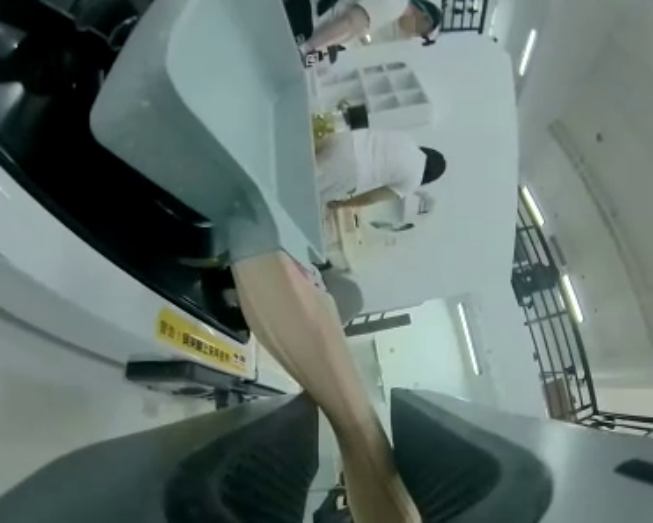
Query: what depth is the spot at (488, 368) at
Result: roughly 3.91 m
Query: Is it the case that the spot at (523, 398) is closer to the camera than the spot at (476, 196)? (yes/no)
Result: no
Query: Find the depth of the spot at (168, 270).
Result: roughly 0.12 m
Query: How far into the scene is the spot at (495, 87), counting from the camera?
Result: roughly 2.68 m
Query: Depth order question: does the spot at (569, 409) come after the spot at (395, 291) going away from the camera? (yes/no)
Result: yes
